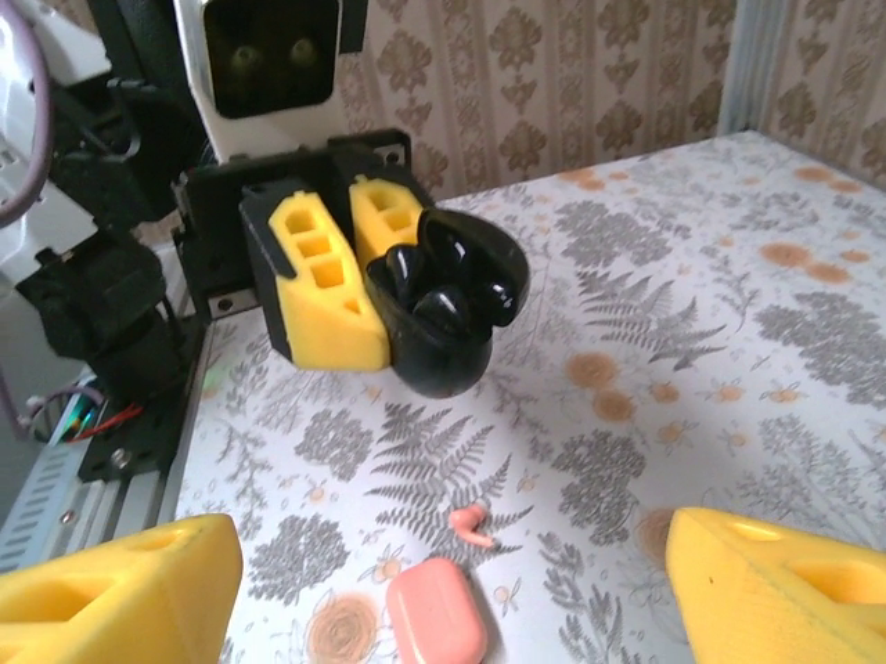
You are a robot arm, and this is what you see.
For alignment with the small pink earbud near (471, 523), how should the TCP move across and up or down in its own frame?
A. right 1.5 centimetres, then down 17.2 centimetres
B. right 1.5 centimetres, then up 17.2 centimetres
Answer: A
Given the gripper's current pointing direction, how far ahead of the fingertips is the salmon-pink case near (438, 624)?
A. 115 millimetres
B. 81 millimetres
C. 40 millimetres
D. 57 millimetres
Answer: A
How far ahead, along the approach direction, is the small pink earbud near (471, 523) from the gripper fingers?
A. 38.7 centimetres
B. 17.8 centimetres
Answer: B
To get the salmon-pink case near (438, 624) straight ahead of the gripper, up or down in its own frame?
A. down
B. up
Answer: A
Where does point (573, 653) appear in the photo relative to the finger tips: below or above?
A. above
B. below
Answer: B
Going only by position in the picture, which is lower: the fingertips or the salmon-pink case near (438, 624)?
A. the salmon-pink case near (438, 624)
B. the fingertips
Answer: A
